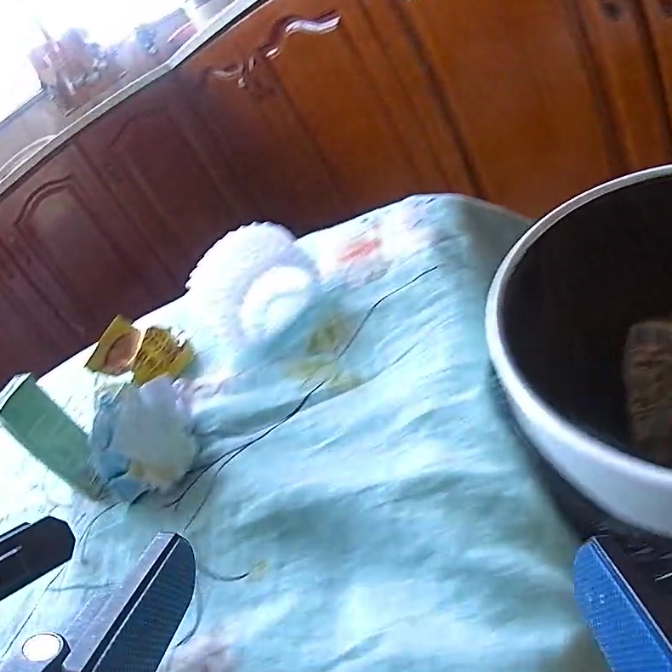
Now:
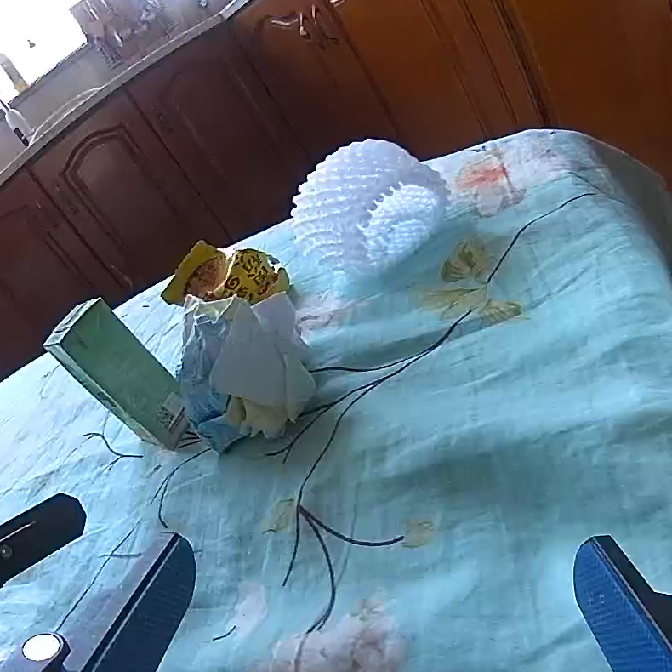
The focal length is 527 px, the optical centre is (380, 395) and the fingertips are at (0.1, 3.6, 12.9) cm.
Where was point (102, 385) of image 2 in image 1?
[35, 447]
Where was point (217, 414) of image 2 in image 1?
[122, 473]
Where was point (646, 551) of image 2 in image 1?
[422, 590]
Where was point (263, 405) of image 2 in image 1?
[156, 466]
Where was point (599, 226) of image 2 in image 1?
[438, 300]
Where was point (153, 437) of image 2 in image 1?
[80, 489]
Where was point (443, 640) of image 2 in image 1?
[261, 653]
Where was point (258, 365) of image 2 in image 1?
[148, 434]
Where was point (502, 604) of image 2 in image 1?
[307, 627]
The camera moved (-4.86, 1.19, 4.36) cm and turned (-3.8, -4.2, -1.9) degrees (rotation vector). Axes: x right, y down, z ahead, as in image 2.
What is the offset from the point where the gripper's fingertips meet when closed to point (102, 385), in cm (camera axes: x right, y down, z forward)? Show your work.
In image 1: (35, 447)
Lens distortion: too large to triangulate
Depth by eye ≈ 23.7 cm
Right of the camera ≈ -13.9 cm
Down from the camera ≈ -0.5 cm
Offset = (right, down, depth) − fingertips = (-13.9, -0.5, 23.7) − (0.1, 3.6, 12.9) = (-14.0, -4.1, 10.8) cm
Would closing now pinch that exact spot? no
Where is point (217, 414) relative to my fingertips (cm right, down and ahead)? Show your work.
In image 1: (122, 473)
Lens distortion: too large to triangulate
Depth by eye ≈ 22.7 cm
Right of the camera ≈ -7.3 cm
Down from the camera ≈ 0.9 cm
Offset = (right, down, depth) − fingertips = (-7.3, 0.9, 22.7) − (0.1, 3.6, 12.9) = (-7.4, -2.7, 9.8) cm
Would closing now pinch that exact spot? no
